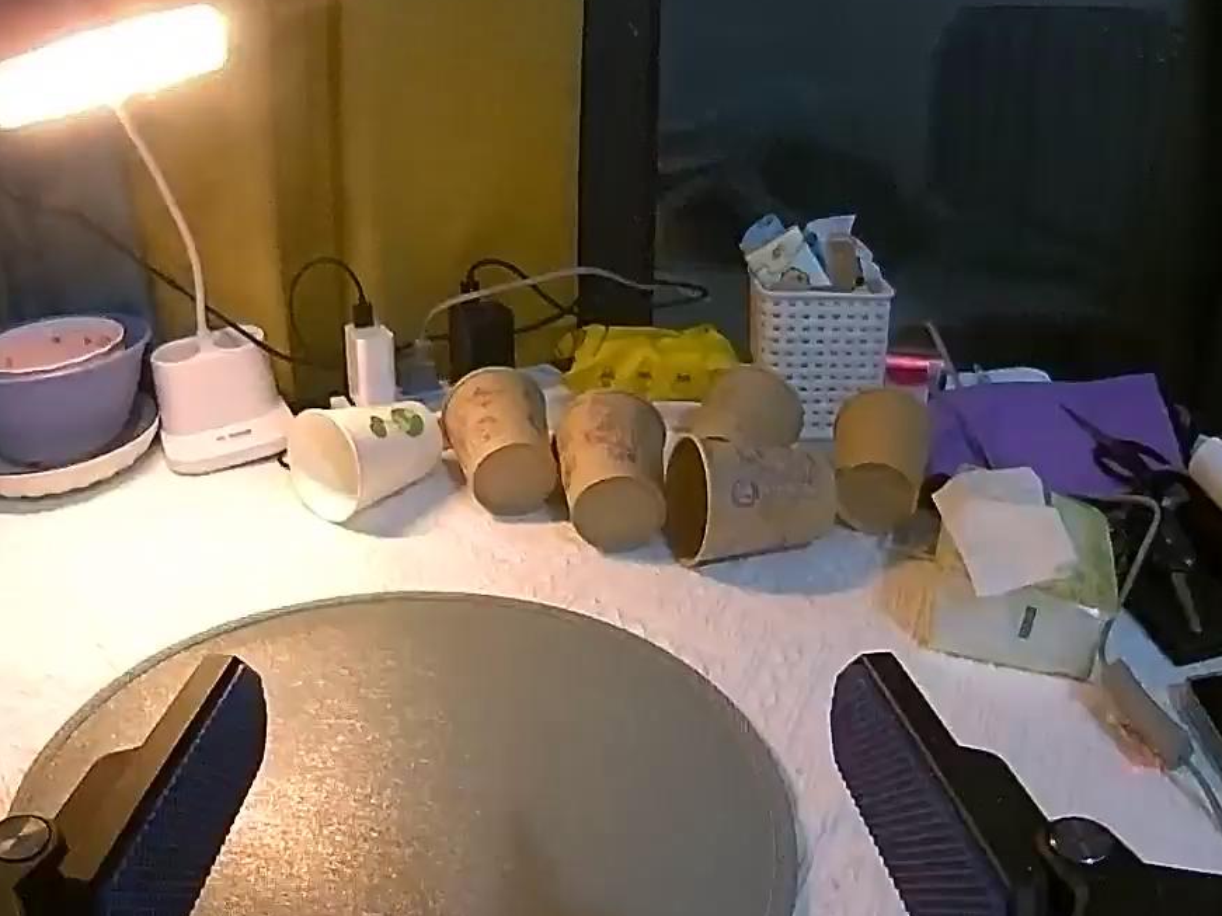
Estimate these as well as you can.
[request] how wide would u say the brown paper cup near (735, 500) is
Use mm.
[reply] Approximately 57 mm.
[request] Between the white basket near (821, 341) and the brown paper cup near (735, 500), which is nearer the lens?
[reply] The brown paper cup.
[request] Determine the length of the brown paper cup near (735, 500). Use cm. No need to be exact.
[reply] Approximately 10 cm.
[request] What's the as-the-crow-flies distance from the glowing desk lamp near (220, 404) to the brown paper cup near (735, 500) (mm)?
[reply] Approximately 374 mm.
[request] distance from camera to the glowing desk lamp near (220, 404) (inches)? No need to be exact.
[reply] Approximately 24 in.
